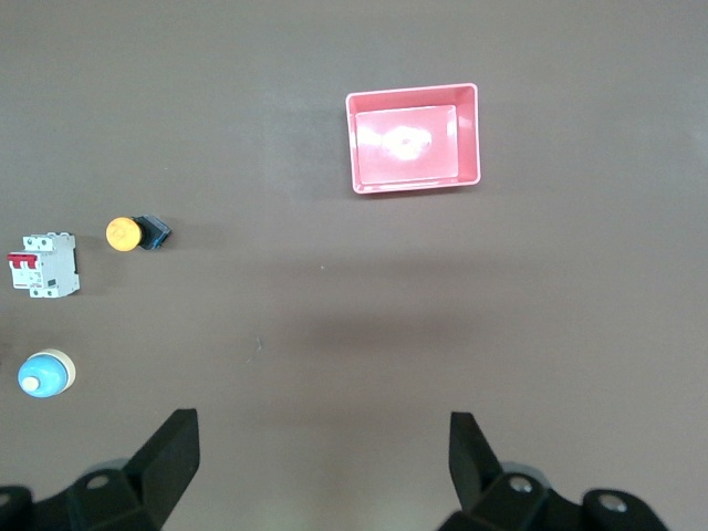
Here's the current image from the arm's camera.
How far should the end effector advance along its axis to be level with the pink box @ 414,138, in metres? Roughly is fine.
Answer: roughly 0.40 m
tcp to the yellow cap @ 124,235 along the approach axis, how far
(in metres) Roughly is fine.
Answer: roughly 0.33 m
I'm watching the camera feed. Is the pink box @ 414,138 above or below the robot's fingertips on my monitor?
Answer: above
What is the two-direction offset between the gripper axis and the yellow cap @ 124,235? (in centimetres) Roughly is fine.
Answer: left by 25 cm / up by 6 cm
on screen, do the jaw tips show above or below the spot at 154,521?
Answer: above
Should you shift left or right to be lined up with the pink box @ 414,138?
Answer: right
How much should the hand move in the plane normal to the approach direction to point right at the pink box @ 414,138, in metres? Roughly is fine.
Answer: right by 0.09 m / up by 0.18 m
